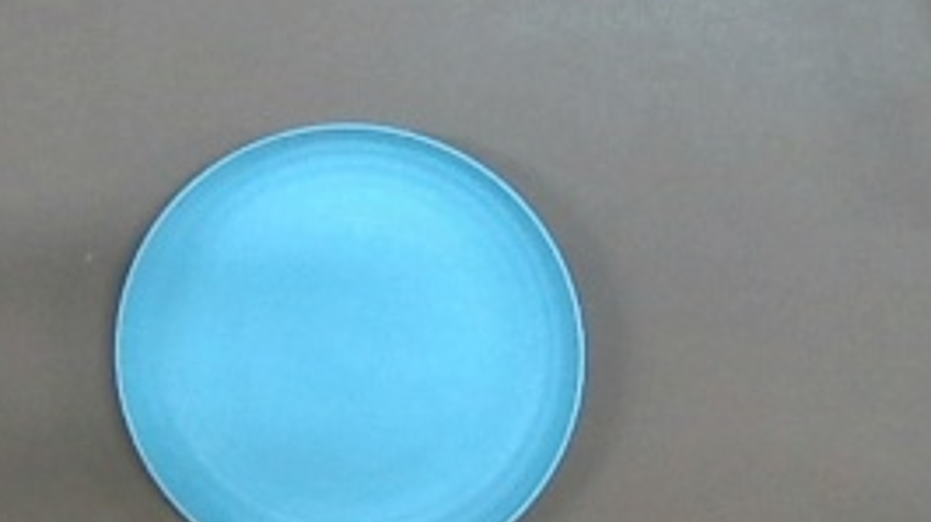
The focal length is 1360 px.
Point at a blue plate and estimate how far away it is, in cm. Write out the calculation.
Position in the image: (351, 352)
Edge pixels: (113, 353), (586, 353)
Size in the image = 586 - 113 = 473 px
Physical size ≈ 20.4 cm
Distance from the camera = focal length · physical size / size in the image = 1360 · 20.4 / 473 = 58.7 cm
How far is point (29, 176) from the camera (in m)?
0.59
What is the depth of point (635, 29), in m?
0.58
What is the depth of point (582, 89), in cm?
58.4
